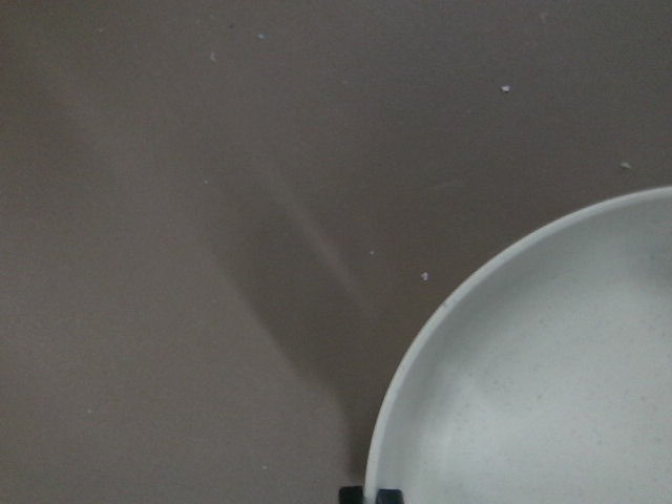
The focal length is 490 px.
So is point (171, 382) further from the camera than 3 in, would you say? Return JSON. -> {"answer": true}
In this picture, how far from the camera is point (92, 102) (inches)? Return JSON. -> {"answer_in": 6.5}
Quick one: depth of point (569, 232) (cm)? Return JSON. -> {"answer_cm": 15.2}
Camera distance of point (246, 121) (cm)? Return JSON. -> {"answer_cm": 16.6}
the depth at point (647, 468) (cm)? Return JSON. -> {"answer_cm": 16.1}
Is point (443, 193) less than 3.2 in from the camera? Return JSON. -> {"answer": false}
